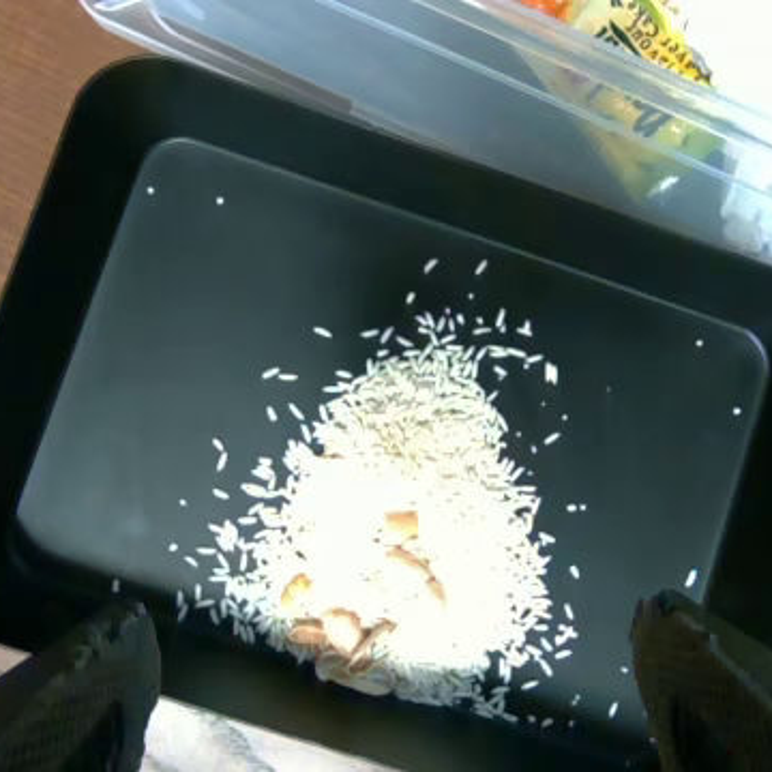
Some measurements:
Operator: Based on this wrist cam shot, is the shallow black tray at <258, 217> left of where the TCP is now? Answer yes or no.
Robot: yes
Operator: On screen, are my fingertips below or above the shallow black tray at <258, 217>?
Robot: below
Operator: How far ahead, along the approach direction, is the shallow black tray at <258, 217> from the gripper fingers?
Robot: 0.184 m
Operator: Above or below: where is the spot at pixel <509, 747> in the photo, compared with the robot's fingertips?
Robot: below
